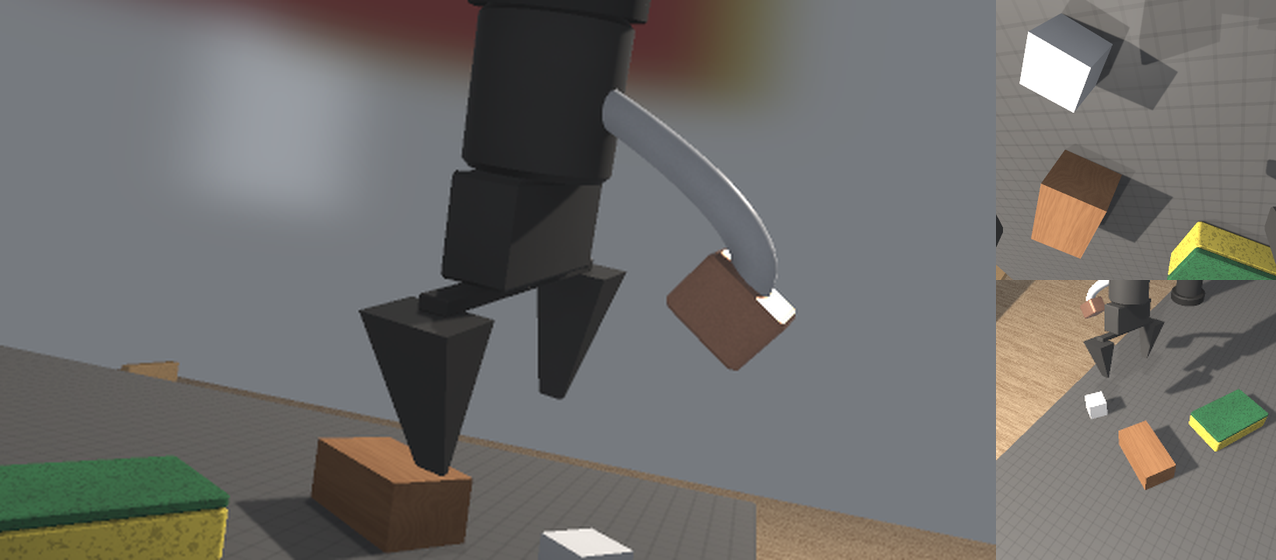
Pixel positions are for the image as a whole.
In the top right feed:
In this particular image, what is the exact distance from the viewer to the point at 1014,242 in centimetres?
36.8

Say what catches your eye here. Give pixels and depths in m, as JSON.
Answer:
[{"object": "cube", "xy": [1063, 61], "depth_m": 0.126}, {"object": "sponge", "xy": [1221, 256], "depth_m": 0.208}, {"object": "block", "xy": [1073, 203], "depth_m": 0.195}]

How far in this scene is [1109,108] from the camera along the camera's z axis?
0.579 ft

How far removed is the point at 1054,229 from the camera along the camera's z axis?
0.230 meters

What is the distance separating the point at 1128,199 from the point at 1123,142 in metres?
0.068

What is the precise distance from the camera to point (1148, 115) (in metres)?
0.171

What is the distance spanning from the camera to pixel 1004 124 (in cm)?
21.4

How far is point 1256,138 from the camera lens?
0.526ft

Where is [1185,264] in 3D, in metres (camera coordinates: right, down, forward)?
(0.043, 0.107, 0.222)

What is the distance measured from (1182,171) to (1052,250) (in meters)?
0.247

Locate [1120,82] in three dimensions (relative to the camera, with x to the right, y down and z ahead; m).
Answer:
(-0.010, -0.035, 0.161)

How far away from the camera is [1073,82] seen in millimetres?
132

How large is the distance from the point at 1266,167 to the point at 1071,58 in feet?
0.463

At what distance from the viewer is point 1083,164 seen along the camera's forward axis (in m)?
0.211
